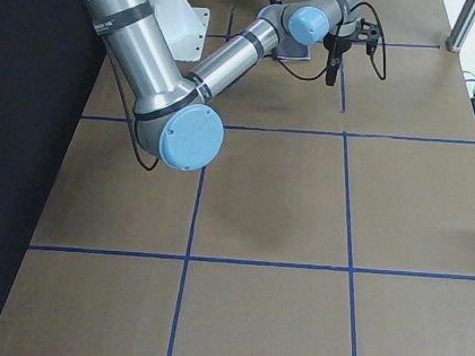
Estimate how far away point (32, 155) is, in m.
1.19
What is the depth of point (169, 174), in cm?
115.3
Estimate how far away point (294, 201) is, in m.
1.11
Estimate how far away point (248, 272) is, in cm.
100.2
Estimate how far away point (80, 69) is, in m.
1.44
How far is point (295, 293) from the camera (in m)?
0.97
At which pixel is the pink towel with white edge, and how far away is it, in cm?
(287, 48), 142.8 cm
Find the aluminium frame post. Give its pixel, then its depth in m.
(459, 32), 1.378 m
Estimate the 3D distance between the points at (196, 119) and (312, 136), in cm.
60.2
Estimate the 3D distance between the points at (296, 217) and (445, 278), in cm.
38.0
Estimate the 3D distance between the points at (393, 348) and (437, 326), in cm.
11.5
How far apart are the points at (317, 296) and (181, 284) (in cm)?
32.0
